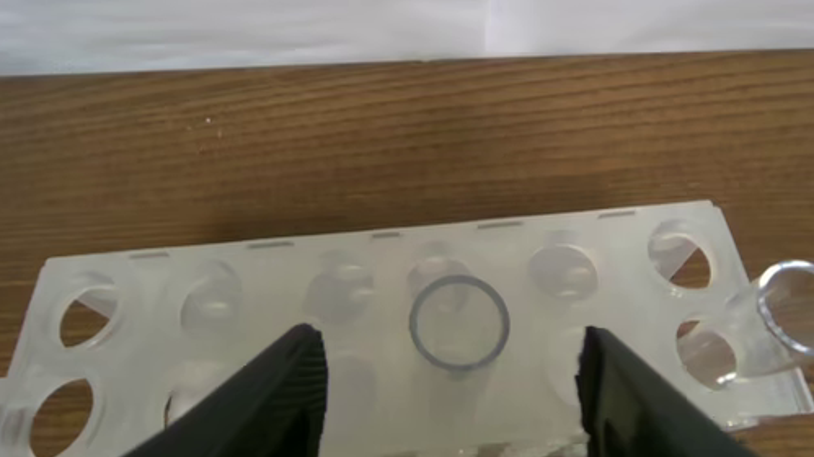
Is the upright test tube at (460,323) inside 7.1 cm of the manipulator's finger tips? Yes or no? Yes
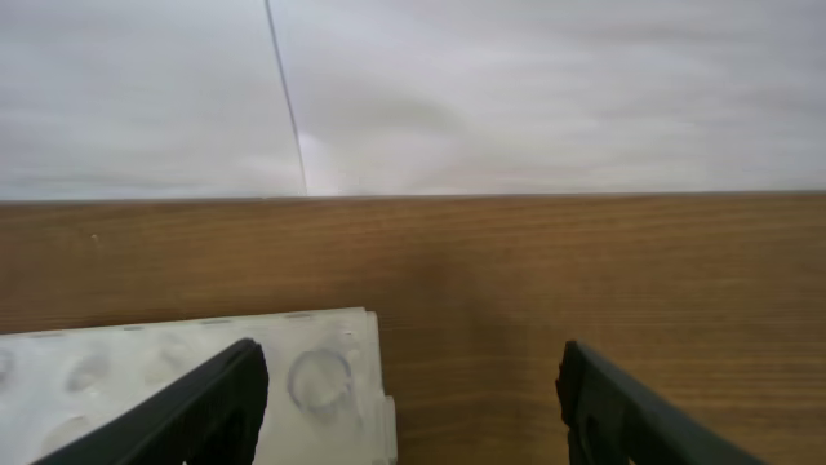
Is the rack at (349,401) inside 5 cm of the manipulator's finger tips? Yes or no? No
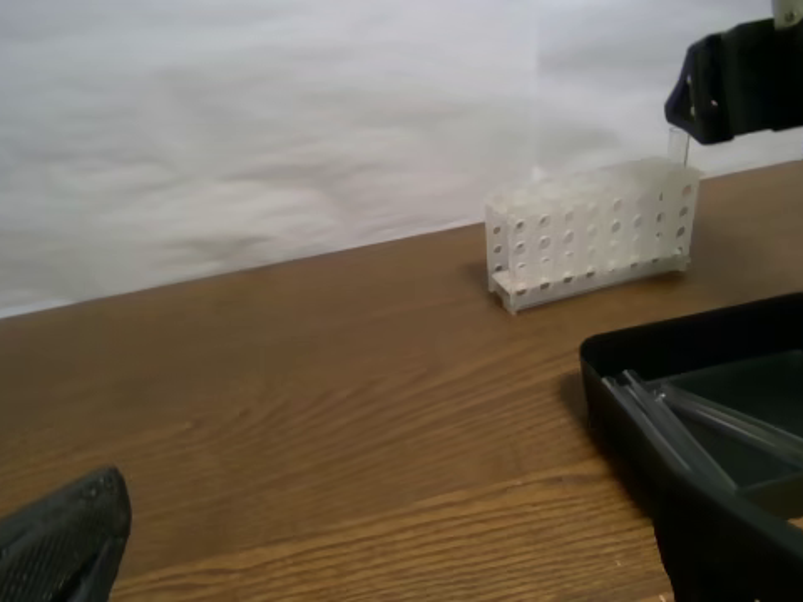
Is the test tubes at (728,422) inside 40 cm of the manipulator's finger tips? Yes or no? Yes
